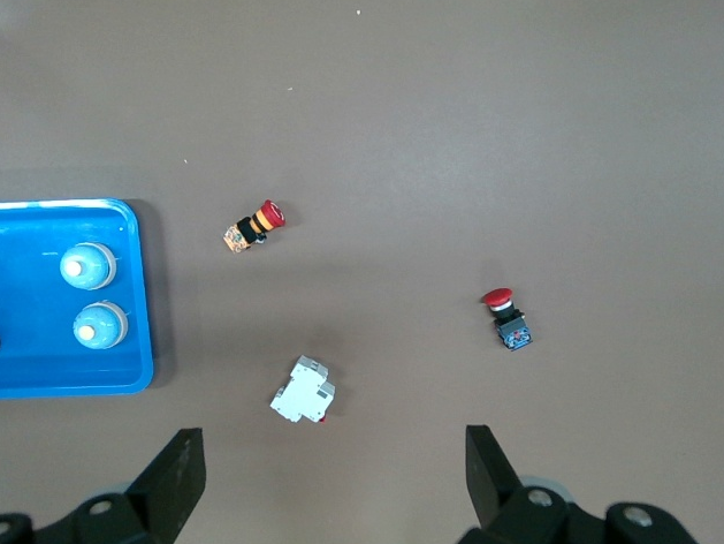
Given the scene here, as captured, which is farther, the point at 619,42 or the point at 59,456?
the point at 59,456

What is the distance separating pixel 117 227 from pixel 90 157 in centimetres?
9.9

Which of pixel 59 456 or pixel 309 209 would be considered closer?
pixel 309 209

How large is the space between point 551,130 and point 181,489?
587mm

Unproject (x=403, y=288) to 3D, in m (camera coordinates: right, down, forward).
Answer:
(0.056, 0.023, 0.606)

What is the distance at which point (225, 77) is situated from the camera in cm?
57.3

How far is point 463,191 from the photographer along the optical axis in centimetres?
58.6

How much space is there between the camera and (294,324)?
0.617 meters

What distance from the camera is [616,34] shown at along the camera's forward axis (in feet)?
1.816

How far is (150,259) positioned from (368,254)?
30.0 cm

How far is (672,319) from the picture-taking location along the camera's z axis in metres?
0.602

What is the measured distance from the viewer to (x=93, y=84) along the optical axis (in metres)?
0.578

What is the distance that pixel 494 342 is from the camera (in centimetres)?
61.3

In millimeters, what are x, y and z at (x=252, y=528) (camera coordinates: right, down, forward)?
(-164, 385, 663)

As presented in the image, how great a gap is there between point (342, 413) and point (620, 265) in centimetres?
43.3

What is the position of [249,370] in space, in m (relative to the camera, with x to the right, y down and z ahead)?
(-0.159, 0.139, 0.628)

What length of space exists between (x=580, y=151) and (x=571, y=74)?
0.097 metres

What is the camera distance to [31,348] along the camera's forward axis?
63.0 centimetres

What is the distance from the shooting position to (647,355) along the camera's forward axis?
24.02 inches

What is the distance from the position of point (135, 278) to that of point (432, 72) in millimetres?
466
